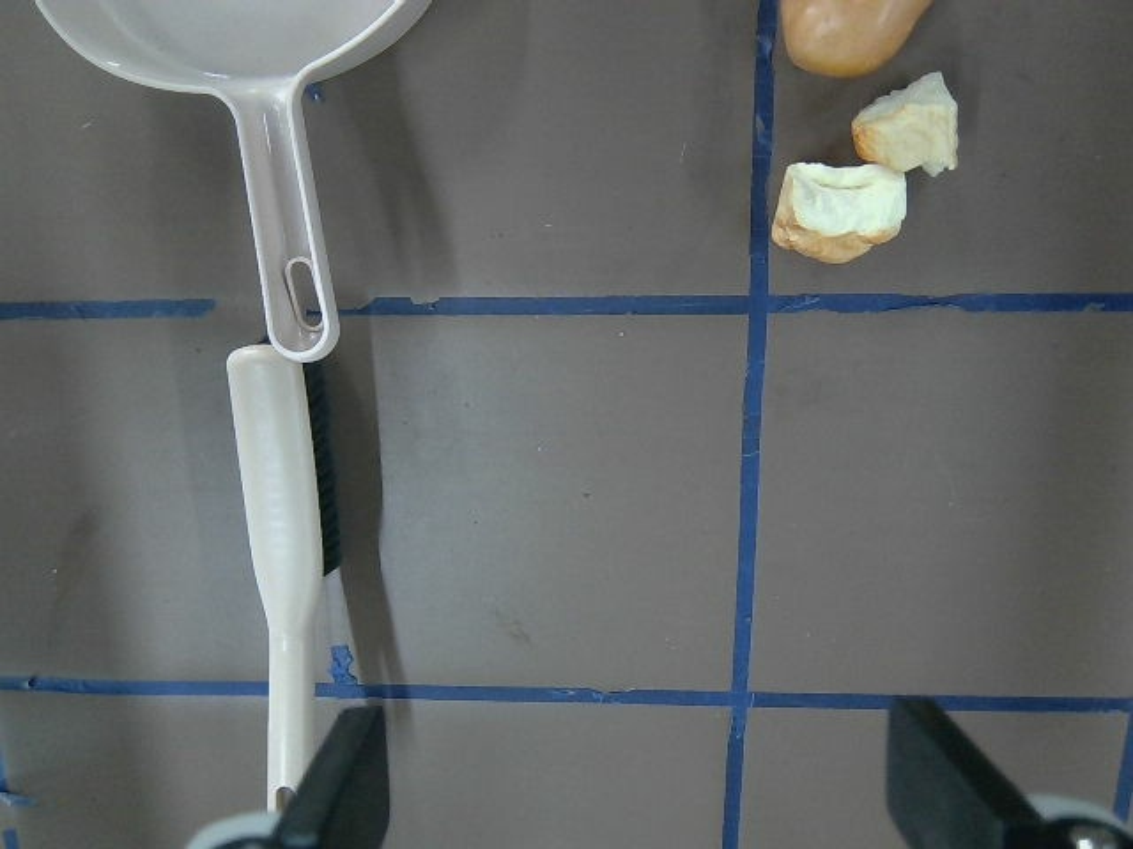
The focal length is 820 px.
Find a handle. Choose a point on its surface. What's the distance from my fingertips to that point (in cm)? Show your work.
Where the fingertips would meet: pixel (630, 722), depth: about 16.0 cm
Handle: pixel (269, 115), depth: about 36.4 cm
Ahead = object depth - fingertip depth = 36.4 - 16.0 = 20.4 cm
Right of the fingertips: about -14.5 cm
Down from the fingertips: about -19.6 cm
Distance = sqrt(ahead^2 + right^2 + down^2) = sqrt(20.4^2 + (-14.5)^2 + (-19.6)^2) = 31.8 cm
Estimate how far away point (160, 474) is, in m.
0.485
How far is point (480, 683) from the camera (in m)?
0.509
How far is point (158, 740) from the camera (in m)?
0.521
